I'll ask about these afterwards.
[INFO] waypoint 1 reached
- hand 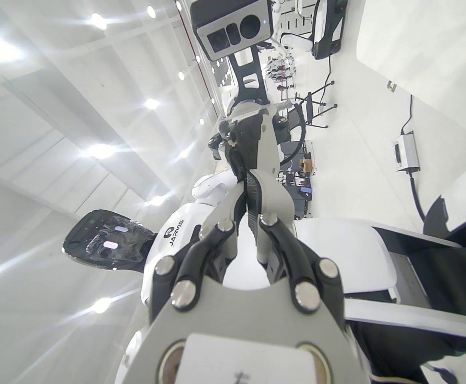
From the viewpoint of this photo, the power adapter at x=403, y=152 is 45 inches away.
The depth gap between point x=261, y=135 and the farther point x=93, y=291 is 124 inches.
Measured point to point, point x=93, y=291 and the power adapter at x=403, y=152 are 211 inches apart.
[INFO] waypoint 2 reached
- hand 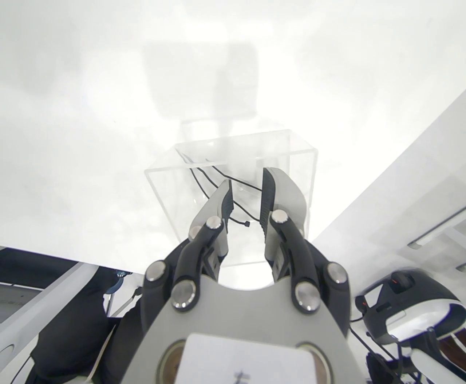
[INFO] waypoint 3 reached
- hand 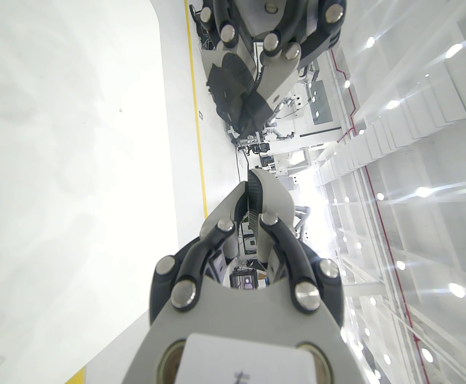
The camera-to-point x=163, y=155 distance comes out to 21 inches.
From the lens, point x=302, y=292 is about 2 inches away.
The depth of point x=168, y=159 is 22 inches.
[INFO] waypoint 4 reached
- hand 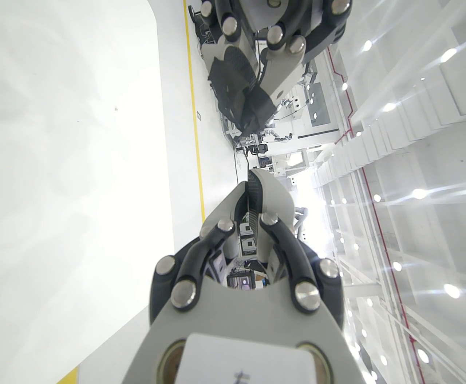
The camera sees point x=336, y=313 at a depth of 2 inches.
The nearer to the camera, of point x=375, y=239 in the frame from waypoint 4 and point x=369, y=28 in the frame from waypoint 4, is point x=369, y=28 in the frame from waypoint 4.
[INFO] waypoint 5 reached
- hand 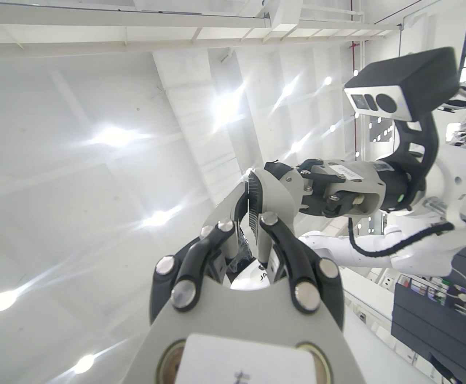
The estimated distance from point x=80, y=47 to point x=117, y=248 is 153 inches.
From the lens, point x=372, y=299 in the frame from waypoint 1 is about 14 inches away.
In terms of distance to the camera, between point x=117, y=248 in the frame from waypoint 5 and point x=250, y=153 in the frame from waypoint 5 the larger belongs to point x=250, y=153 in the frame from waypoint 5.
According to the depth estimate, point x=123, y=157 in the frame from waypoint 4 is 15 inches from the camera.
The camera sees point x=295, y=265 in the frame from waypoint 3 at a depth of 3 inches.
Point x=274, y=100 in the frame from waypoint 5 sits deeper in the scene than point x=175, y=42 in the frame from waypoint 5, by 66 inches.
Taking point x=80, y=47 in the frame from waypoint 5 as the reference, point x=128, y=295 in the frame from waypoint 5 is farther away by 36 inches.
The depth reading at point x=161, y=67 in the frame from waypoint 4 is 74 inches.
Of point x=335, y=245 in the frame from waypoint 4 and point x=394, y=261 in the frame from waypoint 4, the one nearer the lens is point x=394, y=261 in the frame from waypoint 4.
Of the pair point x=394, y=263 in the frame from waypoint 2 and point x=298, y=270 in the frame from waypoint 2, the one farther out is point x=394, y=263 in the frame from waypoint 2.
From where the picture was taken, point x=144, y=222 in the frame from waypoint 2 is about 6 inches away.
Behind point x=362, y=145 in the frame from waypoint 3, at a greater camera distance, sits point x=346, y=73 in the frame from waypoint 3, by 31 inches.
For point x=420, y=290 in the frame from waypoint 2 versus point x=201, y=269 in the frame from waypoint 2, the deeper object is point x=420, y=290 in the frame from waypoint 2.
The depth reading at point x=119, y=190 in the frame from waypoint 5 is 140 inches.
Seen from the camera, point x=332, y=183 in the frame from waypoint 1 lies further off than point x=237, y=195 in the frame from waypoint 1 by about 111 inches.
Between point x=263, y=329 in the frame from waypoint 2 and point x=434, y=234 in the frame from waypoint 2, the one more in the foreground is point x=263, y=329 in the frame from waypoint 2.
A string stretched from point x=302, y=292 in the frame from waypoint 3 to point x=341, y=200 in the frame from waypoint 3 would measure 283 inches.
